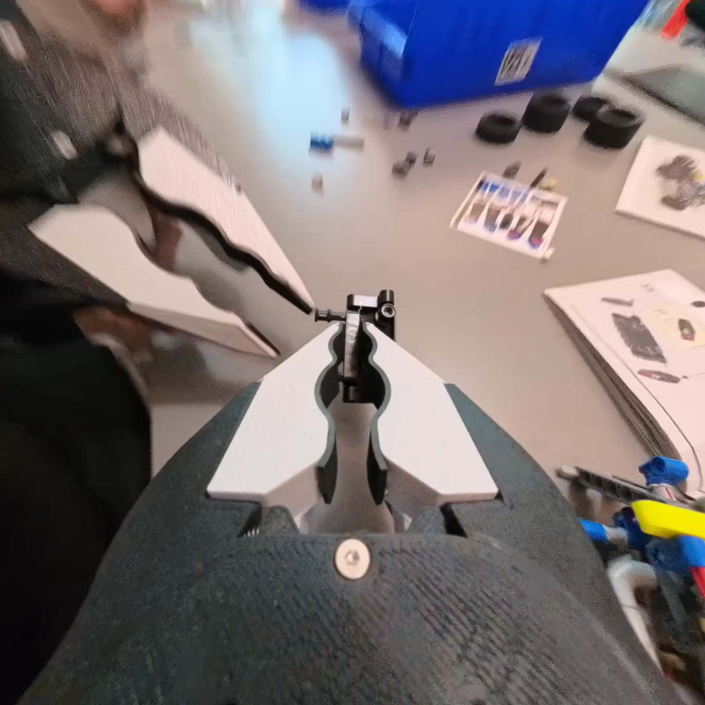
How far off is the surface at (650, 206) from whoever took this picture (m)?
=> approximately 0.258 metres
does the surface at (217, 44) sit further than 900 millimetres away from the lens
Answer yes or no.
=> no
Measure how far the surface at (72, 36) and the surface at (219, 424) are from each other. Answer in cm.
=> approximately 21.6 centimetres
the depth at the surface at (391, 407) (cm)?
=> approximately 8.5 centimetres
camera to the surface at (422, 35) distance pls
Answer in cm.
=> approximately 29.0 centimetres
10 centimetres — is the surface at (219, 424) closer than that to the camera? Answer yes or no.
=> yes
